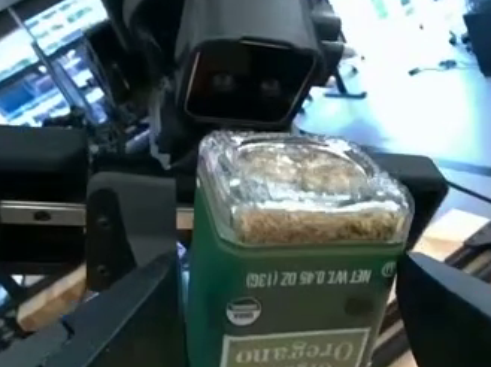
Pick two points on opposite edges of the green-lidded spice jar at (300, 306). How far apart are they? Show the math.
True size ~ 4.3 cm
Endpoints: (187, 297), (382, 313)
Size in pixels = sqrt((382 - 187)**2 + (313 - 297)**2) = 196 px
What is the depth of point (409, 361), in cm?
62.9
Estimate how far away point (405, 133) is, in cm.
350.1
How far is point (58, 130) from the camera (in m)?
0.170
